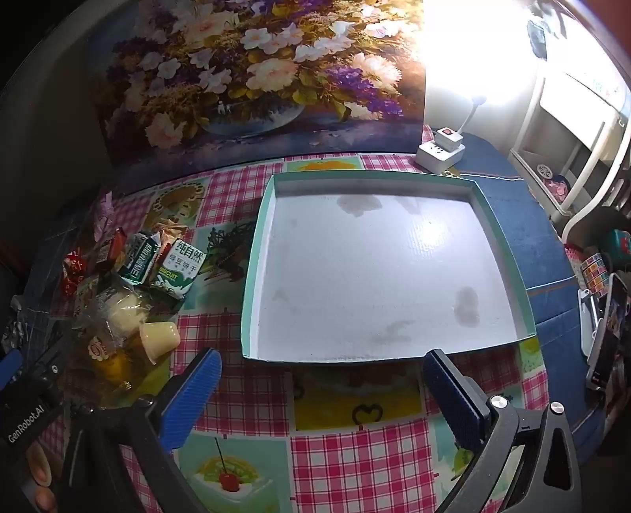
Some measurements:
Q: depth of the surface at x=227, y=427
(Unit: metres) Answer in a sentence.
A: Measured from the camera, the surface at x=227, y=427 is 0.184 m away.
Q: How far does the surface at x=159, y=107 sit from the surface at x=522, y=259, in metres? Answer in a sentence.
A: Going straight from the surface at x=522, y=259 to the surface at x=159, y=107 covers 0.612 m.
Q: Which would the camera see as farther away: the surface at x=179, y=318 or the surface at x=189, y=213? Answer in a sentence.
A: From the camera's viewpoint, the farther of the surface at x=179, y=318 and the surface at x=189, y=213 is the surface at x=189, y=213.
